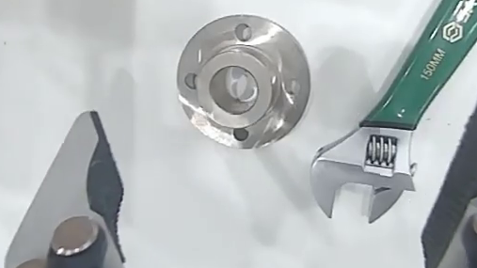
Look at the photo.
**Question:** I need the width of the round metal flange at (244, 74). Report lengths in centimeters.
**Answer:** 5.7

